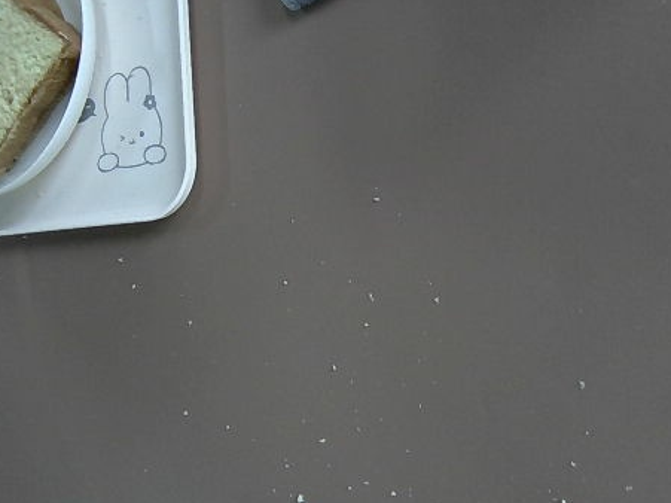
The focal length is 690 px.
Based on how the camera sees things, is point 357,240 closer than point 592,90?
No

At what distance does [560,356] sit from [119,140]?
30.0 centimetres

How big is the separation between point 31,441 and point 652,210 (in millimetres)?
434

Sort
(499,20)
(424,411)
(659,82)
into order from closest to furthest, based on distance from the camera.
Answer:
(659,82)
(499,20)
(424,411)

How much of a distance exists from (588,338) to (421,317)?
0.080m

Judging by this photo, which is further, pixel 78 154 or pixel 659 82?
pixel 78 154

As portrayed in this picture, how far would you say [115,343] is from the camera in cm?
45.3

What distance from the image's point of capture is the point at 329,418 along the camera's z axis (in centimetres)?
37.2

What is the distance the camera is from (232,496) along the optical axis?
406 millimetres

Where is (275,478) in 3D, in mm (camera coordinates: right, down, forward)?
(-33, 126, 390)

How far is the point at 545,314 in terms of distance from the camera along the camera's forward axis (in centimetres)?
31.2

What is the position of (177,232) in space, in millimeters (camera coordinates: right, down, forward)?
(-97, -12, 423)

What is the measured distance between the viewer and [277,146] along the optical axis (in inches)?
15.13

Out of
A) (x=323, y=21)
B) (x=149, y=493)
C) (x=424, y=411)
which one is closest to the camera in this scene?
(x=424, y=411)

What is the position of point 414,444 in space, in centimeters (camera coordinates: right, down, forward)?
(3.9, 9.6, 34.7)

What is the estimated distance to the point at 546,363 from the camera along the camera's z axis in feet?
1.025

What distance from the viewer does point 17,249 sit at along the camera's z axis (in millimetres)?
502

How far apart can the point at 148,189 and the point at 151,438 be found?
0.511 ft

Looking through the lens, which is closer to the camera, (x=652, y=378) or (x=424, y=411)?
(x=652, y=378)

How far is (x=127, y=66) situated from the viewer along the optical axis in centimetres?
44.1

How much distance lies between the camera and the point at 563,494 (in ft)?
1.018

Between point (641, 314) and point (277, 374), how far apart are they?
0.194 m

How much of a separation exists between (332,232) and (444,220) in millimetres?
64
